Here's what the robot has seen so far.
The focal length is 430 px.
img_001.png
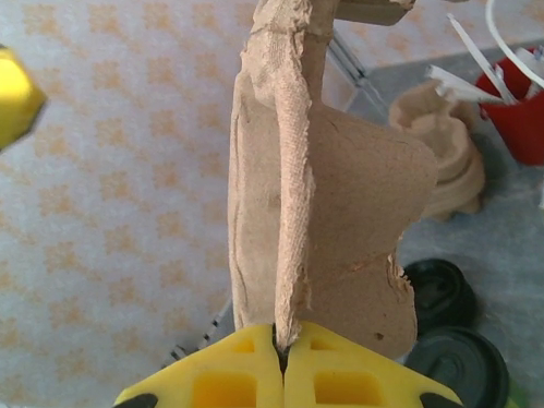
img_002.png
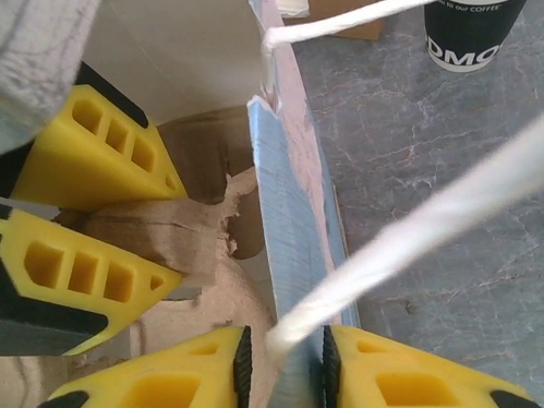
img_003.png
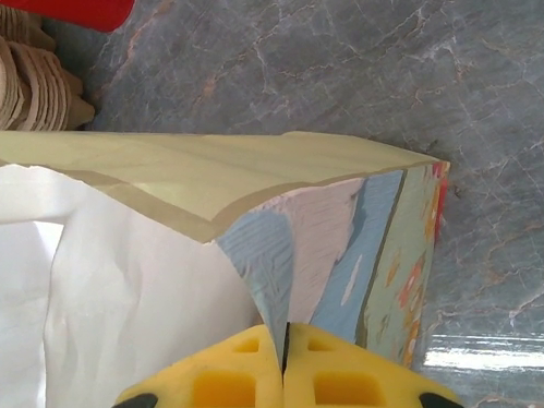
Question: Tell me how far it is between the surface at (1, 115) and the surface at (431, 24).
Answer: 14.5 inches

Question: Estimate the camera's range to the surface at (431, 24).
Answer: 11.5 inches

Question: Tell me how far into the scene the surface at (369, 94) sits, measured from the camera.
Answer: 12.6 inches

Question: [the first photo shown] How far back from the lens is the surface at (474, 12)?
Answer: 27.8 inches

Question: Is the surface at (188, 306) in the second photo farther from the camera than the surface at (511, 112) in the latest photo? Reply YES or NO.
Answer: NO

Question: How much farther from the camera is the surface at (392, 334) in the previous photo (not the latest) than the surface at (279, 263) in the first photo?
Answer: 9.3 inches

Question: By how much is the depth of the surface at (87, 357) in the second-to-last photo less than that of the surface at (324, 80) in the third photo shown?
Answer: 6.8 inches

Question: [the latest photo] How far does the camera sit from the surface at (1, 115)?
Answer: 15.0 inches

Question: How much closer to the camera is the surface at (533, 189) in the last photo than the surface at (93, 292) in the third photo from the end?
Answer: 18.6 inches

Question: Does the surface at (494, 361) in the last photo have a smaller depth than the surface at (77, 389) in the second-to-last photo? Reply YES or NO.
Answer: NO

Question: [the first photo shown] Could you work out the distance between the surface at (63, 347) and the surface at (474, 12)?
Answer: 35.6 inches

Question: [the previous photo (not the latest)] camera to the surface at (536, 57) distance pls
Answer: 14.0 inches

